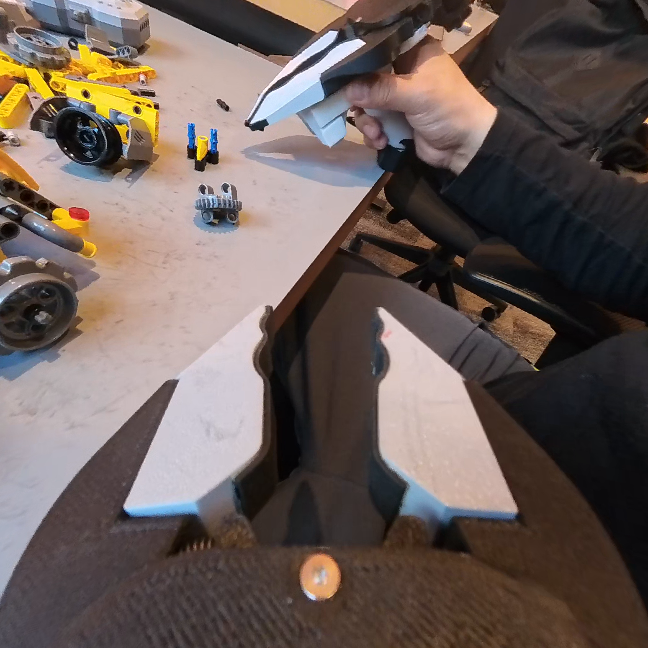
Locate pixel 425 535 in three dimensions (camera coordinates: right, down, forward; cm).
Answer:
(1.7, 3.7, 5.6)

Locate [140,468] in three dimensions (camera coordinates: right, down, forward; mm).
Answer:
(-38, 30, 68)

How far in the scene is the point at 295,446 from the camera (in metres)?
0.255

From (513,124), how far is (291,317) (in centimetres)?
25.9

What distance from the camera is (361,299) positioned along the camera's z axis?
0.347 meters

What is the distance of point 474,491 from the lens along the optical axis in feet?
0.209

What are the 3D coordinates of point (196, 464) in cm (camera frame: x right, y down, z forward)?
(-2.7, 3.0, 6.9)

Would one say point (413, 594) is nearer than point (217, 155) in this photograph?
Yes

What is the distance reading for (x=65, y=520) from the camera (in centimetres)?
5.8

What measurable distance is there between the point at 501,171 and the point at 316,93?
0.175 metres

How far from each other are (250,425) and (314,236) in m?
0.191

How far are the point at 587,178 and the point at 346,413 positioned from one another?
0.292m

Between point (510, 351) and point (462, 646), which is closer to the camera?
point (462, 646)

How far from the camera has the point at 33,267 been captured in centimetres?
12.5

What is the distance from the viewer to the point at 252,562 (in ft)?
0.162

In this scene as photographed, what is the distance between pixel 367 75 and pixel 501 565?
1.037ft

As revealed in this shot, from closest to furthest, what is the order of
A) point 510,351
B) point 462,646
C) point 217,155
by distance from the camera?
1. point 462,646
2. point 217,155
3. point 510,351

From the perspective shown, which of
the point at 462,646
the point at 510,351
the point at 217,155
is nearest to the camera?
the point at 462,646

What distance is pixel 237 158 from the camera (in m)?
0.291

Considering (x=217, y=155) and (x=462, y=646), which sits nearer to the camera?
(x=462, y=646)

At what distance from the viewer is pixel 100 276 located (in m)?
0.174

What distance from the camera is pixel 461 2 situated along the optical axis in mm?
272

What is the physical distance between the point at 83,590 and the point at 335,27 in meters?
0.378
